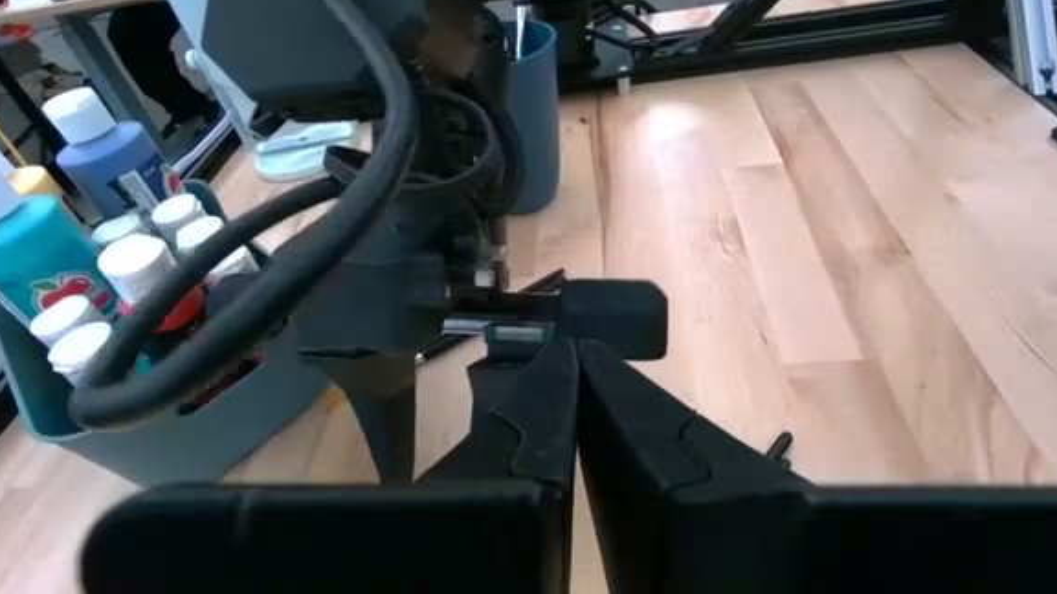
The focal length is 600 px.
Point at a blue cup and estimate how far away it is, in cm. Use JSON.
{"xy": [531, 70], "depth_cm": 37.6}
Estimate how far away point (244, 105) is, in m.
0.53
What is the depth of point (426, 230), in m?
0.18
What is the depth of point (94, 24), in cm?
235.6
